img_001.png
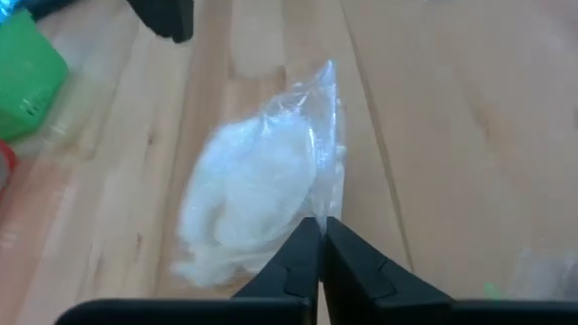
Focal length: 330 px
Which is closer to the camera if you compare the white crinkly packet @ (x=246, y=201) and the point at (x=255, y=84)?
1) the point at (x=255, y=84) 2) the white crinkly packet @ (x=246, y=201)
2) the white crinkly packet @ (x=246, y=201)

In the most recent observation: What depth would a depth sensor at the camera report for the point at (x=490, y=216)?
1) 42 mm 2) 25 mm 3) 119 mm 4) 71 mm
3) 119 mm

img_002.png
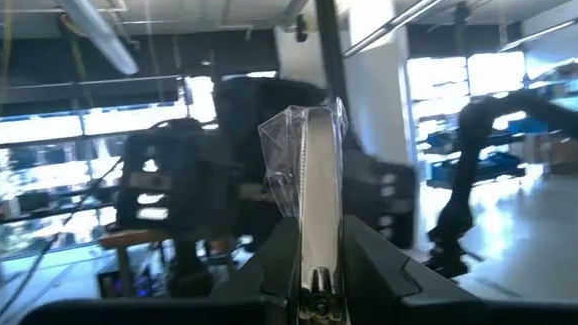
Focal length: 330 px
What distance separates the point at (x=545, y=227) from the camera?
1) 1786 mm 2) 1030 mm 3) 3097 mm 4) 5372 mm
3) 3097 mm

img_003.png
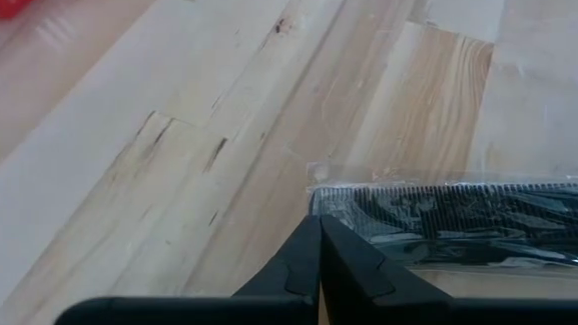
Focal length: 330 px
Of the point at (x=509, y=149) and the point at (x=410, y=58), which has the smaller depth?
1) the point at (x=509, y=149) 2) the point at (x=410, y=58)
1) the point at (x=509, y=149)

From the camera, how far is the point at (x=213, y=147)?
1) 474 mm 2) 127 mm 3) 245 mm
2) 127 mm

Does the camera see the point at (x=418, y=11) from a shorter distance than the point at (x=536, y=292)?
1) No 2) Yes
1) No

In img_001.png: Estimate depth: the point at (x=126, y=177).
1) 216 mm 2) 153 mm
1) 216 mm

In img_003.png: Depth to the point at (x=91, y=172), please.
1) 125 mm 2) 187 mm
1) 125 mm

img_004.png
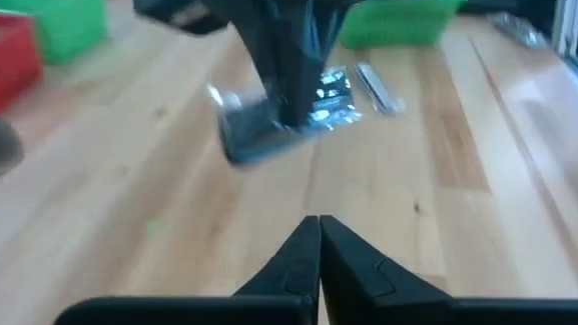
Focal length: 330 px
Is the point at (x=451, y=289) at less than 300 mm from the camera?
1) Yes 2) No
1) Yes

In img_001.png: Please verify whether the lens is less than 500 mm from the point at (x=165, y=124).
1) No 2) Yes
2) Yes

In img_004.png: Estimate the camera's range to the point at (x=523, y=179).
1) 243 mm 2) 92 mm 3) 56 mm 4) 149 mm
1) 243 mm

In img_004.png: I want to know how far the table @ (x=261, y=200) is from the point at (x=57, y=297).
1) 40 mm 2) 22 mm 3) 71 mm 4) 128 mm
4) 128 mm

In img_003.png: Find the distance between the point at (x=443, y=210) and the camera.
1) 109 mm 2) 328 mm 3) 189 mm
1) 109 mm

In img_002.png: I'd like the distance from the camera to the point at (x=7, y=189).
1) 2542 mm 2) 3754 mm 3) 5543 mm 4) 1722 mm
2) 3754 mm

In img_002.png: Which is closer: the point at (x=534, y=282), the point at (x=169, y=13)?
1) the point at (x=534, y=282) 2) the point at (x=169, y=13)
1) the point at (x=534, y=282)

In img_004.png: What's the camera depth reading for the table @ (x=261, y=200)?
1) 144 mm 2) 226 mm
2) 226 mm

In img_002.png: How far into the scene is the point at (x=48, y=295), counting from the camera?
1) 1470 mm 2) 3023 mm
2) 3023 mm

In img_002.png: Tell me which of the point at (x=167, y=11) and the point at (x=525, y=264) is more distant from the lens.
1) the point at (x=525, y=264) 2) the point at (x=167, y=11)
2) the point at (x=167, y=11)

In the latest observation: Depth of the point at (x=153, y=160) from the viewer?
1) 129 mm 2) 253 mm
2) 253 mm

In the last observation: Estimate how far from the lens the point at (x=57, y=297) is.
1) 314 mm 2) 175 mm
2) 175 mm

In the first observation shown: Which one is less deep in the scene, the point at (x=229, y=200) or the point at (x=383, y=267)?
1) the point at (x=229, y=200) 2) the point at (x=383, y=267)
2) the point at (x=383, y=267)

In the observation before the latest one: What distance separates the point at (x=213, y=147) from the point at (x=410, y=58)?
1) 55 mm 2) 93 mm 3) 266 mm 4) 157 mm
2) 93 mm

